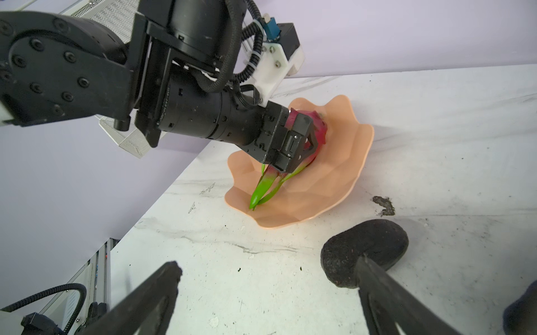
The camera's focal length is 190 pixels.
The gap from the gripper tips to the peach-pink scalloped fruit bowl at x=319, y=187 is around 9 in.
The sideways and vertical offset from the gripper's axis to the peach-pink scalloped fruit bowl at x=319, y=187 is 3 in right and 3 in down.
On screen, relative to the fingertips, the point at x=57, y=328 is lower.
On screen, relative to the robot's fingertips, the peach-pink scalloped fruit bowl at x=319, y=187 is higher.
